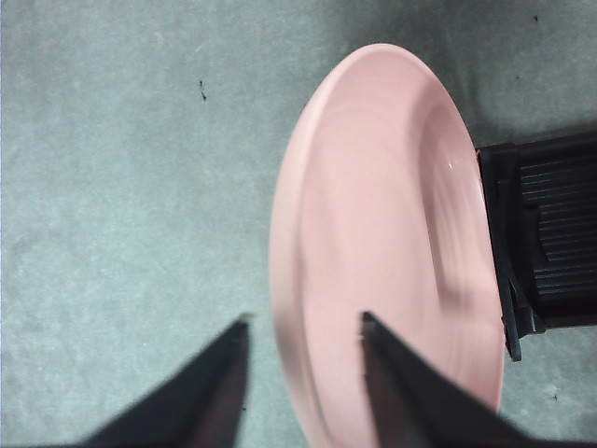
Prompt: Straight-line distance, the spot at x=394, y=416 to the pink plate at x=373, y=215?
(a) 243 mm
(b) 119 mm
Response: b

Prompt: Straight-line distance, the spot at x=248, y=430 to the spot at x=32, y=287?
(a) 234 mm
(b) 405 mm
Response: a

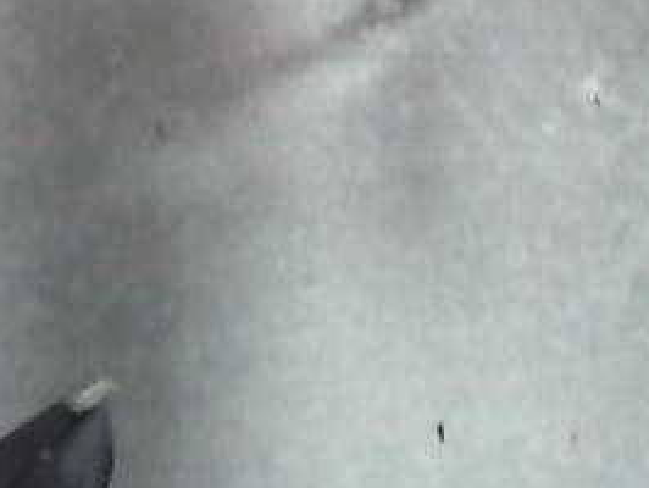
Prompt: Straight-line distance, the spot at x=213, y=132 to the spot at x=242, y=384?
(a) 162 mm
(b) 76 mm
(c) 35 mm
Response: b

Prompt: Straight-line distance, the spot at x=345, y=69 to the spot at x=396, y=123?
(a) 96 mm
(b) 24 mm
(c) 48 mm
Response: b

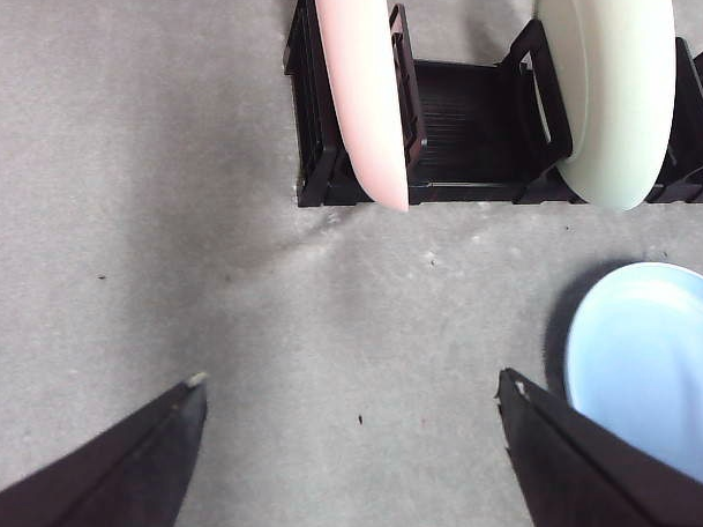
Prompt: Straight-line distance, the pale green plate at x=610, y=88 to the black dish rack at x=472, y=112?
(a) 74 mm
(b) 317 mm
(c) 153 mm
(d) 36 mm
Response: c

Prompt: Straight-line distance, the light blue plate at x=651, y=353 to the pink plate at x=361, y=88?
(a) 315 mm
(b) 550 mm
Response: a

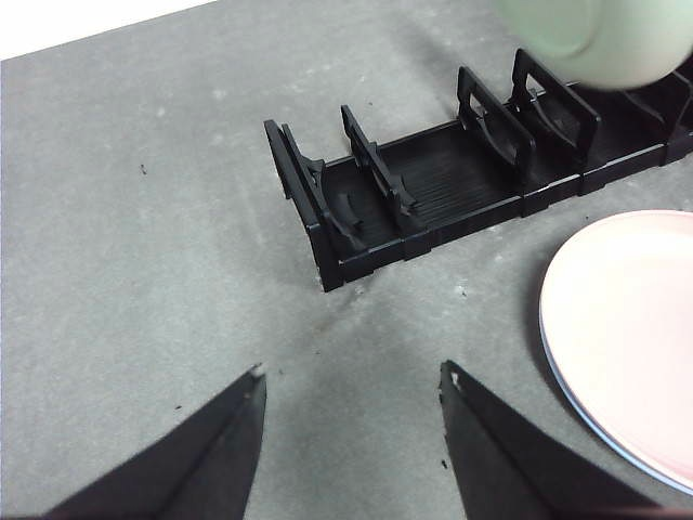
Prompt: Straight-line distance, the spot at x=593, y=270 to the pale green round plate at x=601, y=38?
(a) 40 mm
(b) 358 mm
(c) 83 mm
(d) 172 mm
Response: d

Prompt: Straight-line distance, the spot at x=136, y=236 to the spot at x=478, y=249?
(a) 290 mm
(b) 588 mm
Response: a

